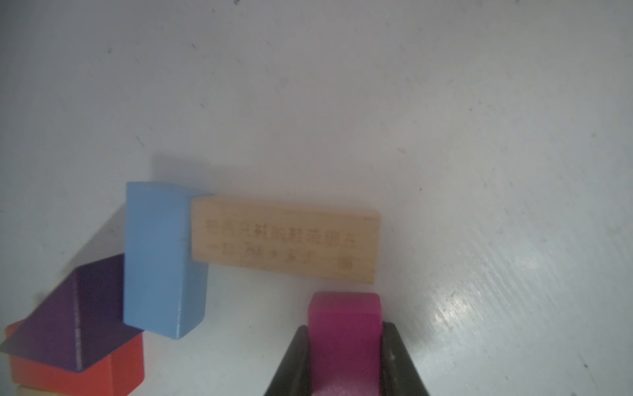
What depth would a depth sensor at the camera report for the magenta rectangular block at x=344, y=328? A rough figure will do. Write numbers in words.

Seventy-seven millimetres.

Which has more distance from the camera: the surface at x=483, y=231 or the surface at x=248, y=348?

The surface at x=248, y=348.

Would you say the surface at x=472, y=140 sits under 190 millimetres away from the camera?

Yes.

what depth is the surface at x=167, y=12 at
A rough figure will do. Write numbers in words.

Ninety millimetres.

